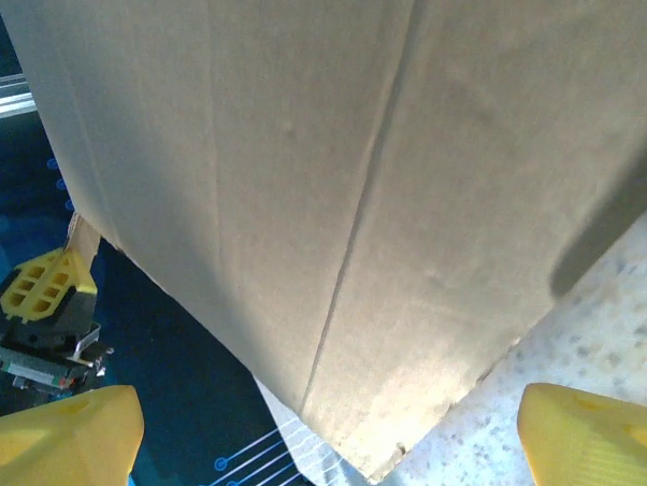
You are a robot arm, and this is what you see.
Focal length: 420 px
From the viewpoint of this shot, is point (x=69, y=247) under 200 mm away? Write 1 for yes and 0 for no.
0

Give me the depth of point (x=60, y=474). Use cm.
Maybe 7 cm.

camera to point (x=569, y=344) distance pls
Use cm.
10 cm, roughly.

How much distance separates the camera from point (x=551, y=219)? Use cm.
About 9 cm from the camera.

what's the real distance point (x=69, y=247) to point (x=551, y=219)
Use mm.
Roughly 336 mm.

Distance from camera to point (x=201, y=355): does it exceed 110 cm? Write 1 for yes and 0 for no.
0

